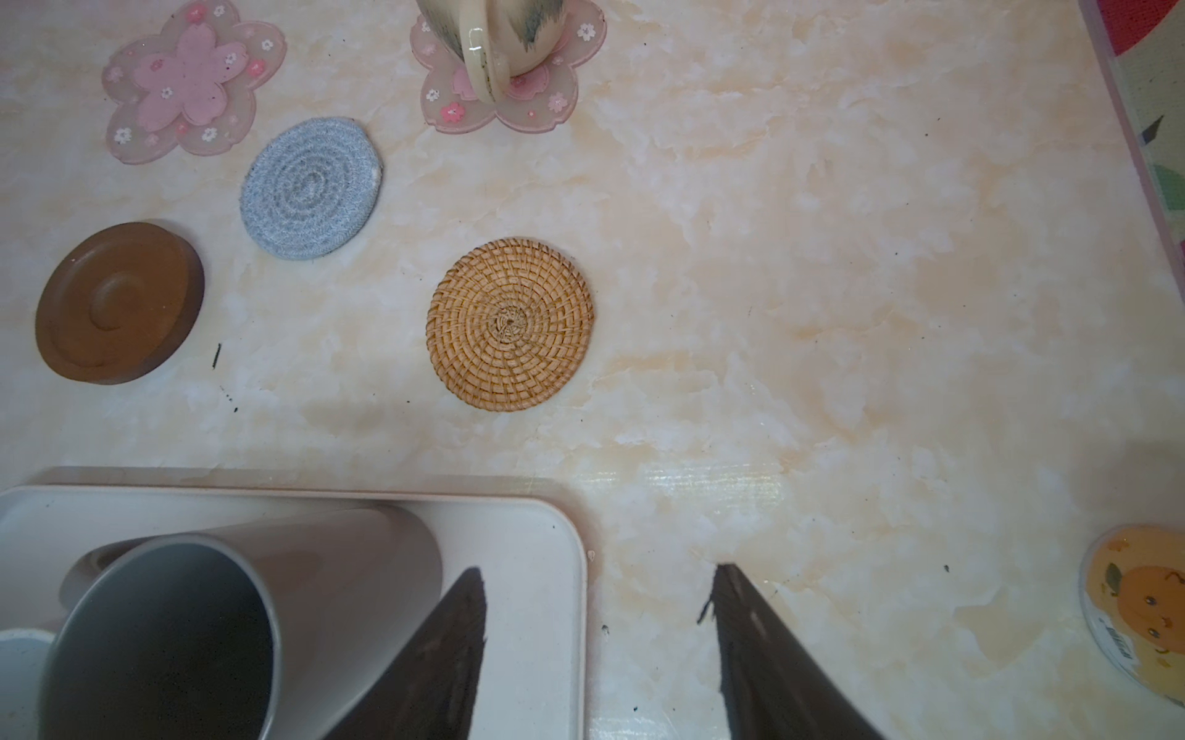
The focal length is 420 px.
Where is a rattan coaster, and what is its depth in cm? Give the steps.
Pixel: (512, 301)
Opposite edges: (456, 394), (561, 255)
Size in the image = √((561 - 456)² + (394 - 255)²) = 174 px
Physical size ≈ 10.7 cm
Distance = focal length · physical size / size in the image = 420 · 10.7 / 174 = 25.8 cm
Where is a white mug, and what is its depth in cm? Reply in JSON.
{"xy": [503, 34], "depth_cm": 25.5}
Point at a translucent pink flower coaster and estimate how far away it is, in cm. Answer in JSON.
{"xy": [182, 78], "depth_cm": 34.0}
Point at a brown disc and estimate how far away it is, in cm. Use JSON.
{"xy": [121, 296], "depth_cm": 28.9}
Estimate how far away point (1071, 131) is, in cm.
27.2
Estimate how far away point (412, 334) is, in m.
0.274
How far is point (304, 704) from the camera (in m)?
0.132
